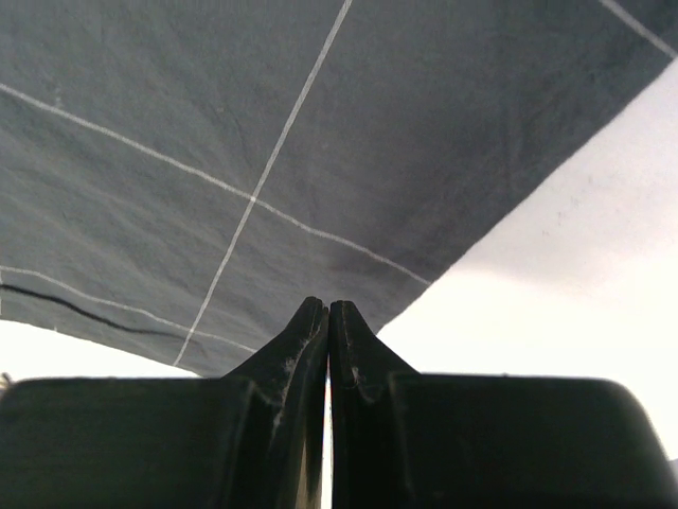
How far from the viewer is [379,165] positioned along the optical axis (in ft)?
0.44

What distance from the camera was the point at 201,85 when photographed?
0.12 m

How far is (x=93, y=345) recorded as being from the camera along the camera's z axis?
23.4cm

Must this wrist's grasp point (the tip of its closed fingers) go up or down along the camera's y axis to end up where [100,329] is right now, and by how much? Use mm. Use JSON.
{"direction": "down", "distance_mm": 20}

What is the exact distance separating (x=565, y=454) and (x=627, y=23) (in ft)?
0.36

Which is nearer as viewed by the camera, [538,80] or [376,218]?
[538,80]

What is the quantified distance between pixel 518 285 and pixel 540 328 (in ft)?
0.11

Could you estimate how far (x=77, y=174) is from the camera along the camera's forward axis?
0.15 meters

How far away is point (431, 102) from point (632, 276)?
0.356ft

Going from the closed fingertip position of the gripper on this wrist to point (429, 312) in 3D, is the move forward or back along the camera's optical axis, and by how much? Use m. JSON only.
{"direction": "forward", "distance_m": 0.035}

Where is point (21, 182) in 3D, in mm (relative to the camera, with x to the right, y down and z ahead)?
(-116, -27, 151)

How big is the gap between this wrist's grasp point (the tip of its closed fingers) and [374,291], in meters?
0.03

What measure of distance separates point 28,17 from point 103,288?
0.12 m

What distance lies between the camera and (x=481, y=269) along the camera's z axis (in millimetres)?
163

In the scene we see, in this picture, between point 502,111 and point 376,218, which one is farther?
point 376,218

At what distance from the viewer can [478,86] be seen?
113 millimetres

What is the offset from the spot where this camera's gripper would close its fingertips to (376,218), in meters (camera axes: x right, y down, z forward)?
(0.016, -0.032, 0.000)

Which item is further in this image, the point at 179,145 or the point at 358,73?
the point at 179,145

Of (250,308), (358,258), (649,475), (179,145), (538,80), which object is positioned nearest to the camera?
(649,475)

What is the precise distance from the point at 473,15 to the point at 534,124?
0.04 meters

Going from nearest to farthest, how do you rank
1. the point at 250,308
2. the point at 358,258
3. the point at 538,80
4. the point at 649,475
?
1. the point at 649,475
2. the point at 538,80
3. the point at 358,258
4. the point at 250,308

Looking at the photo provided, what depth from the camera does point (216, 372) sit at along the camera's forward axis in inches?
9.39

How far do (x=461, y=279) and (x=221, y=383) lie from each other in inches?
5.77

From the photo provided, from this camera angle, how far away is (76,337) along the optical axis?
0.753 feet

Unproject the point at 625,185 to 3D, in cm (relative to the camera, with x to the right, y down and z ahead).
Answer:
(9.0, -2.2, 13.0)

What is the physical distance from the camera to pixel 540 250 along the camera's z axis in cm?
15.3

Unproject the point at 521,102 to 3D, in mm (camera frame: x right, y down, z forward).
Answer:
(50, -42, 114)
